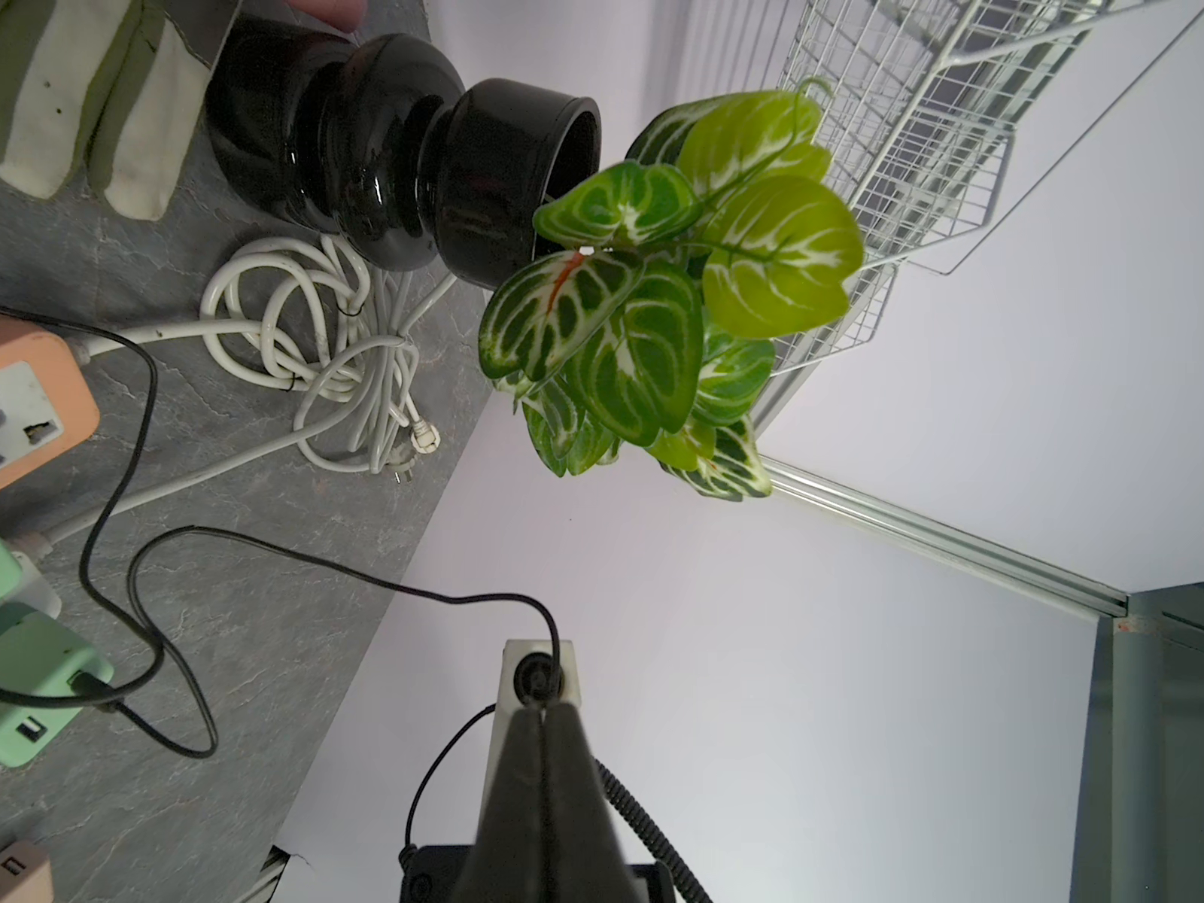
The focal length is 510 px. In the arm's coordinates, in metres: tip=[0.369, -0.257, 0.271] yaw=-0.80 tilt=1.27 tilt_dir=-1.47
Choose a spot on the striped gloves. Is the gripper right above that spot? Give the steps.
Striped gloves: pixel (38, 101)
Going straight down, the gripper lands: left of the image
Error right in the image ≈ 0.110 m
Error up in the image ≈ -0.001 m
Image right, in the arm's axes = (cos(yaw), sin(yaw)) = (cos(-0.80), sin(-0.80)) = (0.697, -0.717)
Image up, in the arm's axes = (-sin(yaw), cos(yaw)) = (0.717, 0.697)
Move = error right × image right + error up × image up = 0.110 × (0.697, -0.717) + (-0.001) × (0.717, 0.697) = (0.076, -0.080) m
New position = tip + move = (0.369, -0.257) + (0.076, -0.080) = (0.445, -0.337) m
Length of the move = √(0.076² + (-0.080)²) = 0.110 m
Lined up (within 0.02 m)? 0.110 ≥ 0.02, so no
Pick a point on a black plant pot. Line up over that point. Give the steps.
Black plant pot: pixel (365, 156)
Going straight down, the gripper lands: left of the image
Error right in the image ≈ 0.174 m
Error up in the image ≈ -0.042 m
Image right, in the arm's axes = (cos(yaw), sin(yaw)) = (cos(-0.80), sin(-0.80)) = (0.697, -0.717)
Image up, in the arm's axes = (-sin(yaw), cos(yaw)) = (0.717, 0.697)
Move = error right × image right + error up × image up = 0.174 × (0.697, -0.717) + (-0.042) × (0.717, 0.697) = (0.091, -0.154) m
New position = tip + move = (0.369, -0.257) + (0.091, -0.154) = (0.460, -0.411) m
Length of the move = √(0.091² + (-0.154)²) = 0.179 m
Lined up to begin with (within 0.02 m)? 0.179 ≥ 0.02, so no
